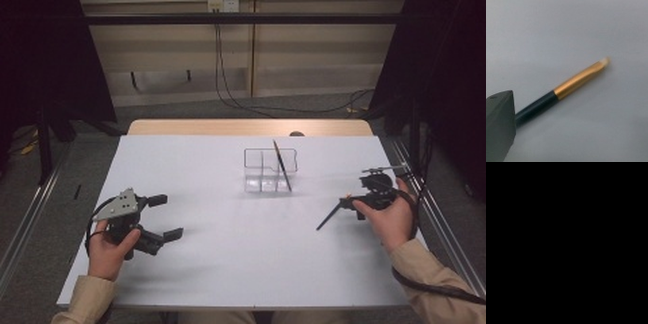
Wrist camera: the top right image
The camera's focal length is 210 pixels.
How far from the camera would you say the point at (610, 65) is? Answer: 0.133 m
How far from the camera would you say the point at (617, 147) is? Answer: 0.117 m
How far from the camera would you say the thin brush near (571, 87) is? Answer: 0.128 m
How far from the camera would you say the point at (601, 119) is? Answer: 0.123 m
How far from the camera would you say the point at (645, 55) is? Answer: 0.134 m
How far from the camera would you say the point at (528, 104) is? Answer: 0.130 m
